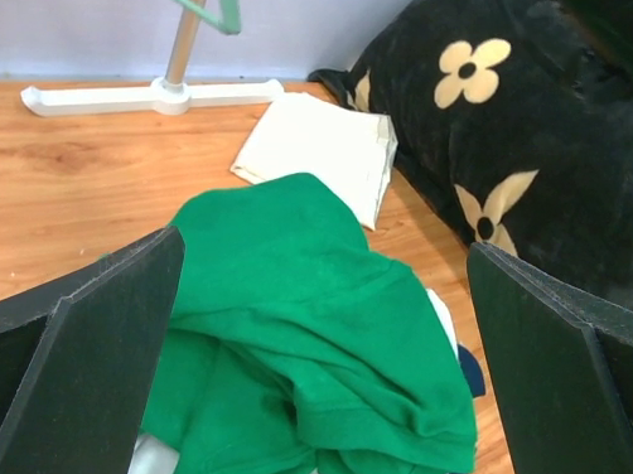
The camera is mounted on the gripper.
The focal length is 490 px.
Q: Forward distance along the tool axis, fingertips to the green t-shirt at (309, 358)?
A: 0.8 centimeters
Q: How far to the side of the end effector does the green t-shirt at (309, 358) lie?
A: left: 0.8 centimeters
